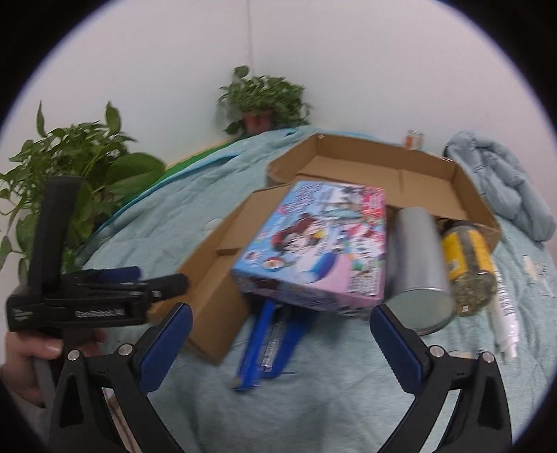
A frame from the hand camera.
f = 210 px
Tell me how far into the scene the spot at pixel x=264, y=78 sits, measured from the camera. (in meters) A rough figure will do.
about 0.87 meters

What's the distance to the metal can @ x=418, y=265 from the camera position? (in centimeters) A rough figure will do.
about 17 centimeters

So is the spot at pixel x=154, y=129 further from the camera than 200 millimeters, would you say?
yes

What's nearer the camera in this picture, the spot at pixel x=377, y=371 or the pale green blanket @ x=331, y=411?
the pale green blanket @ x=331, y=411

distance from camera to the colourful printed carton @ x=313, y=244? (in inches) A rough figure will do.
about 7 inches

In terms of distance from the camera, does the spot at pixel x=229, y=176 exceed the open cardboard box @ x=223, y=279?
yes

